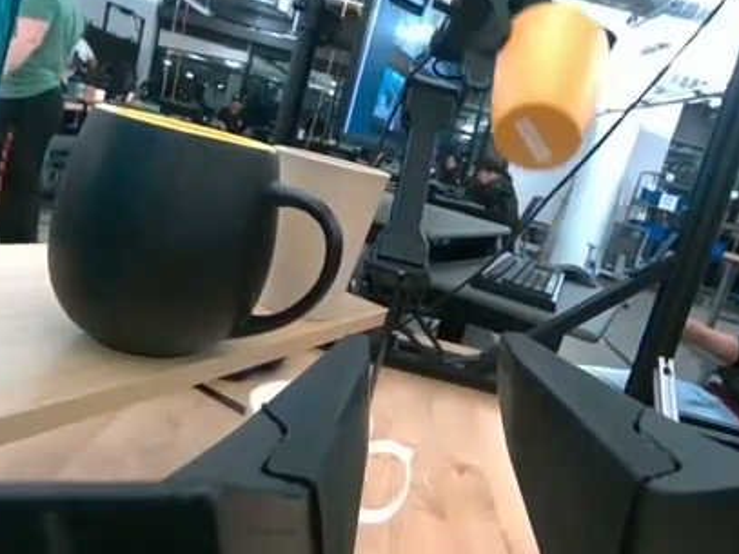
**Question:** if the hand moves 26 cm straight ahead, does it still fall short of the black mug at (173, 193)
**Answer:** no

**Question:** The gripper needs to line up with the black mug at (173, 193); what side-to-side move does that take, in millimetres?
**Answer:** left: 96

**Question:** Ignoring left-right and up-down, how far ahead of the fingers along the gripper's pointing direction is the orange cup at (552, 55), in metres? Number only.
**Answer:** 0.332

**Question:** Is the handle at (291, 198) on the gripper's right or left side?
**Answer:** left

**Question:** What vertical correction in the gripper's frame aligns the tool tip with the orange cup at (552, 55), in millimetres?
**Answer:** up: 52

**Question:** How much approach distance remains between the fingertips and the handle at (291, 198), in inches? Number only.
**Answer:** 6.9

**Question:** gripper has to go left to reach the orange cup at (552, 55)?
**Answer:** no

